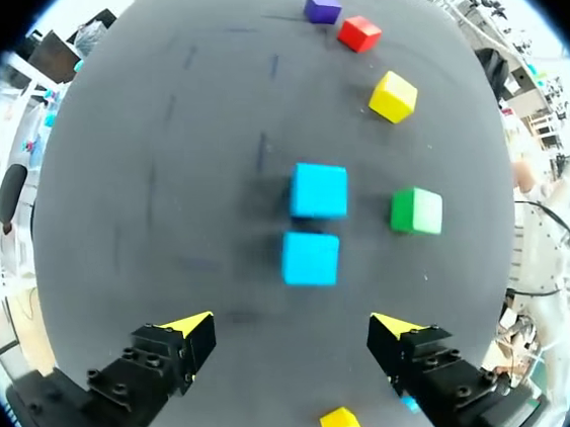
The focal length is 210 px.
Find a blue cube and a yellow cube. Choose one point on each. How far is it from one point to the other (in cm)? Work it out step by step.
Blue cube: pixel (309, 259), depth ≈ 12.4 cm
Yellow cube: pixel (393, 101), depth ≈ 13.1 cm
Gap in the image plane ≈ 14.2 cm
Depth gap = 13.1 - 12.4 = 0.7 cm
Straight-line distance = √(gap in the image plane² + depth gap²) = √(14.2² + 0.7²) = 14.2 cm
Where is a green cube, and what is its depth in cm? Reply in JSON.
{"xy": [417, 208], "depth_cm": 13.0}
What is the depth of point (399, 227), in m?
0.15
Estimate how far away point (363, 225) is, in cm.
15.8
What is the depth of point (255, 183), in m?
0.15
